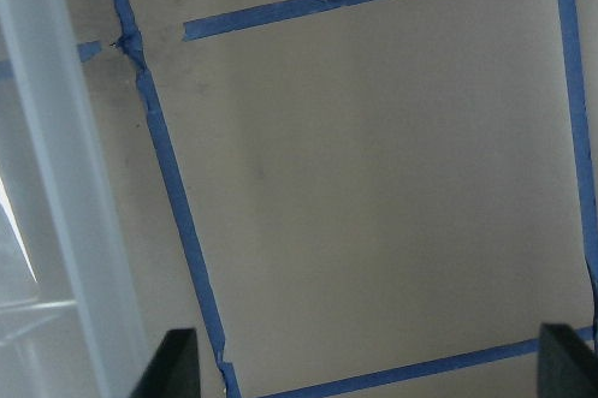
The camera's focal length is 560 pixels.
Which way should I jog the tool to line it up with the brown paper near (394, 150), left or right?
right
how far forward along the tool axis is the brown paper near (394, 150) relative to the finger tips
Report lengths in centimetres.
Roughly 17.0 cm.
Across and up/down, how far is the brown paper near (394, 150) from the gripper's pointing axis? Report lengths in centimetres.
Right by 2.8 cm; up by 3.5 cm.
